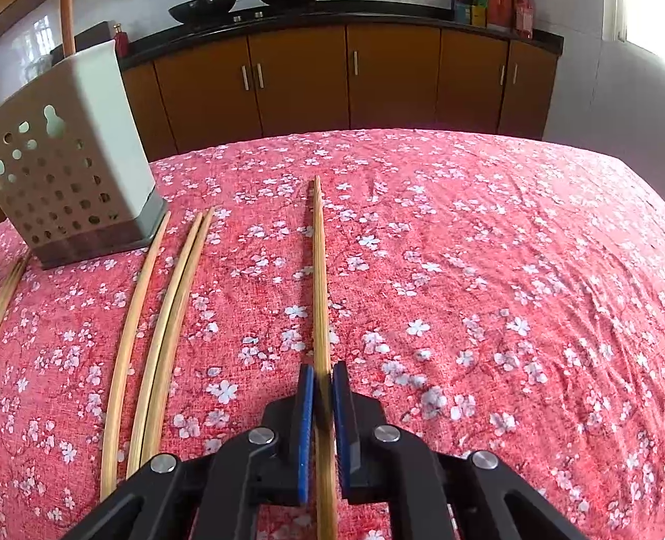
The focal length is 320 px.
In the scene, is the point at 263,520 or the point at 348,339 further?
the point at 348,339

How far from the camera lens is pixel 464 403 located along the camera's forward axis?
0.115m

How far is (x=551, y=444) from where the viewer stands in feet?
0.314

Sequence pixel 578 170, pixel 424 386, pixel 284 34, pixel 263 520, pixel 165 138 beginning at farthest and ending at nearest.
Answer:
1. pixel 165 138
2. pixel 284 34
3. pixel 578 170
4. pixel 424 386
5. pixel 263 520

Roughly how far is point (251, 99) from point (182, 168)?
1.035 metres

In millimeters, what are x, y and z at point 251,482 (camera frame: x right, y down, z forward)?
(-18, 46, 56)

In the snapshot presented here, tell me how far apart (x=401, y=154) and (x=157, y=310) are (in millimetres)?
233

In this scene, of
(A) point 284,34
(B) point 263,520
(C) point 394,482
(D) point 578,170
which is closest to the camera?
(C) point 394,482

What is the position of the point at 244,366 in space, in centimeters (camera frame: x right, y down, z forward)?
(-3.8, 4.2, 13.1)

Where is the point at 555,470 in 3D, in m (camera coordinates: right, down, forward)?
(0.094, 0.080, 0.087)

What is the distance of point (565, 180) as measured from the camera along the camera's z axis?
261mm

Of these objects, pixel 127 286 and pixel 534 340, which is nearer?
pixel 534 340

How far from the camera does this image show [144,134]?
107.5 cm

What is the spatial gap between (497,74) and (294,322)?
1603mm

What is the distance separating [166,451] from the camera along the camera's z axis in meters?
0.101

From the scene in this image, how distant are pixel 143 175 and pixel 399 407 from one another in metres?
0.214

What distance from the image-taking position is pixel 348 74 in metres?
1.106

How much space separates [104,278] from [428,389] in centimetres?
20.5

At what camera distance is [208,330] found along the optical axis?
14.4 cm

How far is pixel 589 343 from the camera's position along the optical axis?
0.419 ft

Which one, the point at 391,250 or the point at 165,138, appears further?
the point at 165,138

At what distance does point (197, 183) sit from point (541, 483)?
0.992 feet

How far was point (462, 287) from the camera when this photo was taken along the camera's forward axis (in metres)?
0.159
